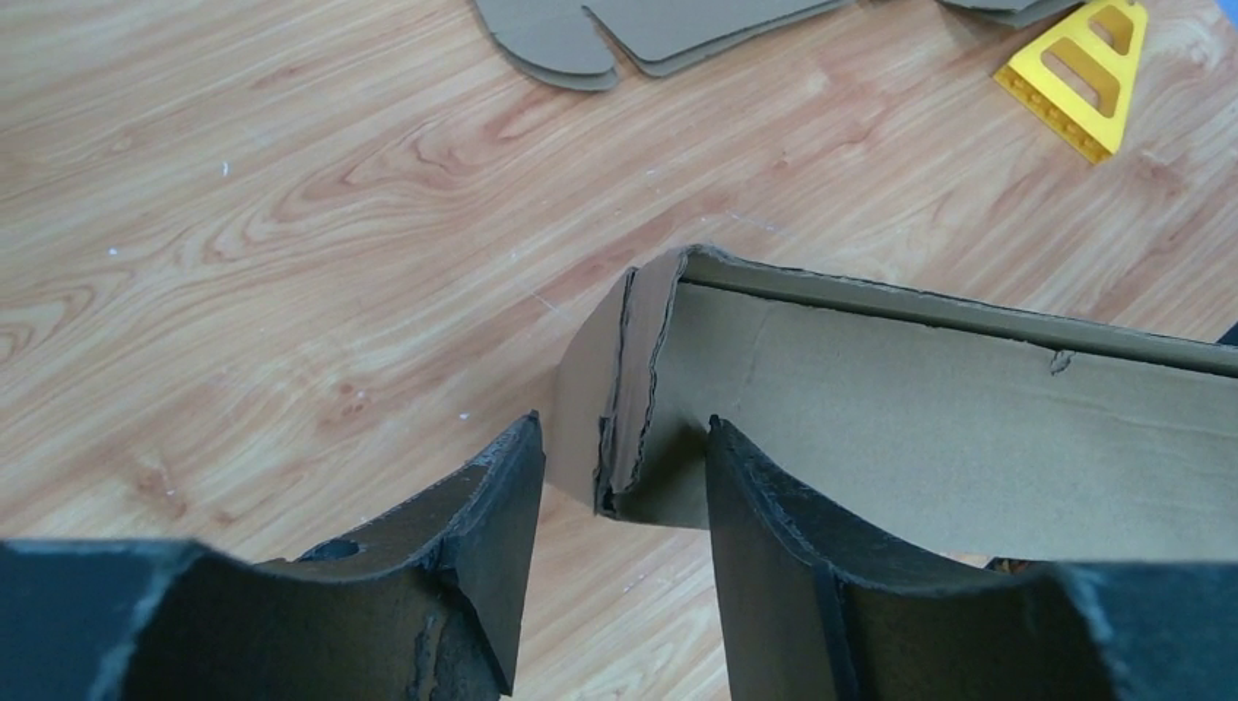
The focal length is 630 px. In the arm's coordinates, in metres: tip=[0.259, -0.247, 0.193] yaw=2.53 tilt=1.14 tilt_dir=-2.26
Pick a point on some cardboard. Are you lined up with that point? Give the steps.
Cardboard: at (1021, 434)
Where the gripper would land, going straight down: (624, 429)
Gap right in the image ≈ 0.110 m
Gap up in the image ≈ 0.002 m
Image right, in the arm's axes = (cos(yaw), sin(yaw)) = (cos(2.53), sin(2.53)) = (-0.819, 0.574)
Image up, in the arm's axes = (-sin(yaw), cos(yaw)) = (-0.574, -0.819)
Move = gap right × image right + gap up × image up = 0.110 × (-0.819, 0.574) + 0.002 × (-0.574, -0.819) = (-0.091, 0.062) m
New position = tip + move = (0.259, -0.247) + (-0.091, 0.062) = (0.168, -0.185) m
Distance to move = √((-0.091)² + 0.062²) = 0.110 m
Lined up (within 0.02 m)? 0.110 ≥ 0.02, so no
